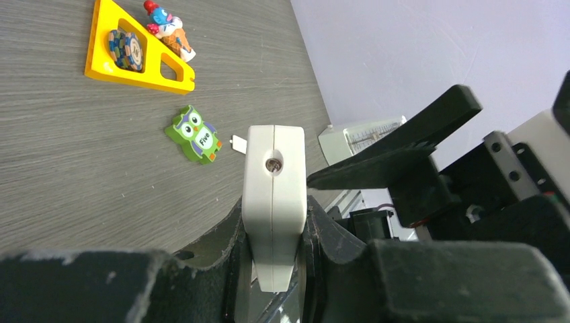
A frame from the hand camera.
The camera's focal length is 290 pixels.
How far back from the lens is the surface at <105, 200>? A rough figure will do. 27 cm.
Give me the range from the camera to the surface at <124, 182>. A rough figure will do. 29 cm.
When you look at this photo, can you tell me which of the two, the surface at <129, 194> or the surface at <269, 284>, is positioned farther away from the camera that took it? The surface at <129, 194>.
